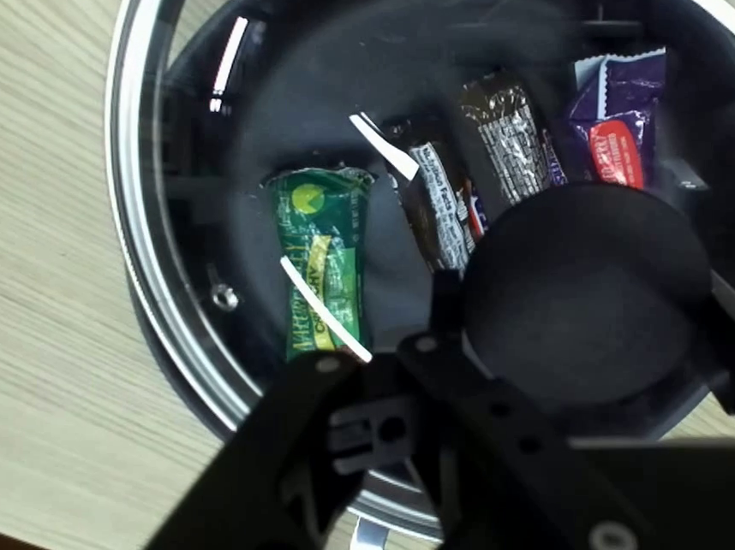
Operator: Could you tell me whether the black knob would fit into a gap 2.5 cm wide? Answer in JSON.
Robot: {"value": false}
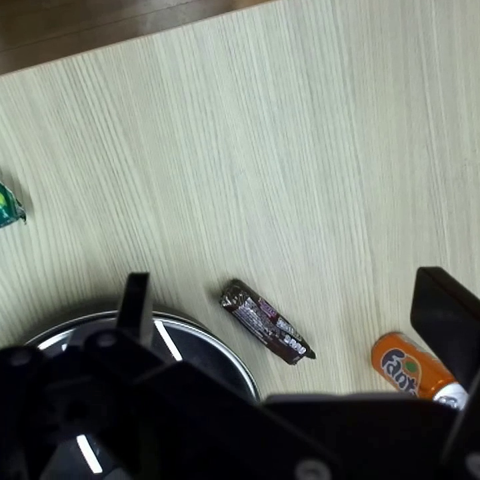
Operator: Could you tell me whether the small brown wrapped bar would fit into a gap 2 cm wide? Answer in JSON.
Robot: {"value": false}
